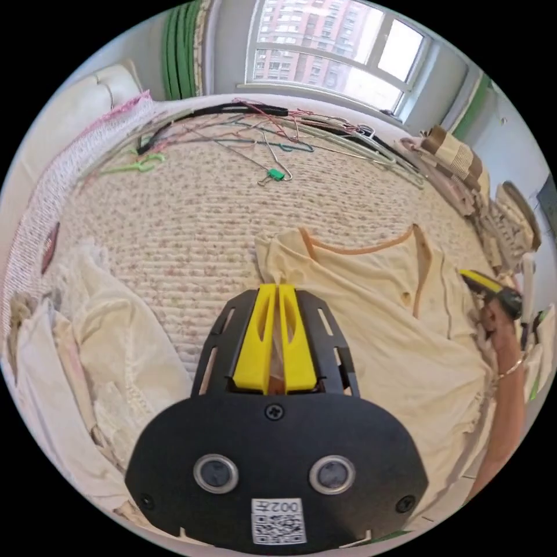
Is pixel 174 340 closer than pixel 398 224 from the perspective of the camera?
Yes

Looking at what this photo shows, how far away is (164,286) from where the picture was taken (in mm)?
157

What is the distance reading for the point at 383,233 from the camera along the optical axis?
237 millimetres

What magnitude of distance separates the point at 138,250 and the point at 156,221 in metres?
0.053

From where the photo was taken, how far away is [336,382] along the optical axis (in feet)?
0.194

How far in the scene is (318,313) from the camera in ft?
0.311

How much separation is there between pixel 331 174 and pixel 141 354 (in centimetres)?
40.5

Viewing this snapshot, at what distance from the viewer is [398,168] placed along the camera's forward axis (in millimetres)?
335

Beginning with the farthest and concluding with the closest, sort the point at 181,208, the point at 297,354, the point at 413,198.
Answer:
the point at 413,198 > the point at 181,208 > the point at 297,354

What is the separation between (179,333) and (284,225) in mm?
184

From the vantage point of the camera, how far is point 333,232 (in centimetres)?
22.2

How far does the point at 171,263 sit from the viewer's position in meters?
0.168

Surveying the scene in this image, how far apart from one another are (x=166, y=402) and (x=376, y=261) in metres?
0.294

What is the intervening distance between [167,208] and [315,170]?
0.909 feet

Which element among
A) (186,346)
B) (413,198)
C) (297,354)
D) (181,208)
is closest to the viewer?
(297,354)

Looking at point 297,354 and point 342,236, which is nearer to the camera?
point 297,354

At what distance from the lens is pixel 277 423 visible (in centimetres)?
4.2

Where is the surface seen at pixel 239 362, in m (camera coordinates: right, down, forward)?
(-0.019, 0.035, 0.068)

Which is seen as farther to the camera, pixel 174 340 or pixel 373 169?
pixel 373 169

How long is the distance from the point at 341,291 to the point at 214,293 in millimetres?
140

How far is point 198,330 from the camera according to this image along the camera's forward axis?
14.8 centimetres

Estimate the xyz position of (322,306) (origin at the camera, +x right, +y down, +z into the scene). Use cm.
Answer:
(2.5, 1.4, 9.9)

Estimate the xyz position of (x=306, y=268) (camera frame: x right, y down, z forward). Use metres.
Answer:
(0.028, -0.019, 0.184)
